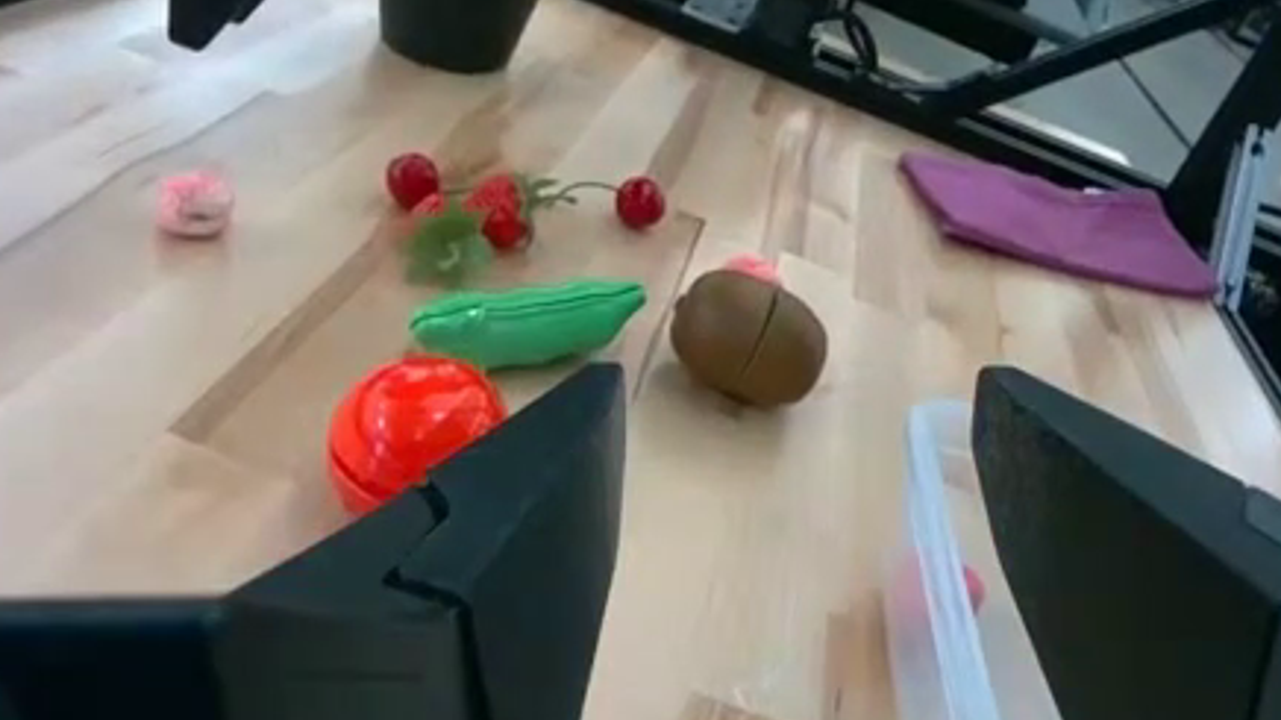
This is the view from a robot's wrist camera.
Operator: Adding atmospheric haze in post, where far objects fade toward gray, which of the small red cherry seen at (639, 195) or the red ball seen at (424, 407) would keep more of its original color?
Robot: the red ball
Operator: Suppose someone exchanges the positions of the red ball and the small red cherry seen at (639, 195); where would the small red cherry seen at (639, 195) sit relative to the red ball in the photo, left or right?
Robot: left
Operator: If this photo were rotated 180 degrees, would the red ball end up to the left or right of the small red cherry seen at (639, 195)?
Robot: right
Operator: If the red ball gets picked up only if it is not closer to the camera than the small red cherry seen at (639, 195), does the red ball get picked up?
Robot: no
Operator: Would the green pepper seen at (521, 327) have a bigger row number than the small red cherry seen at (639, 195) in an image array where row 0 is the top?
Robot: yes
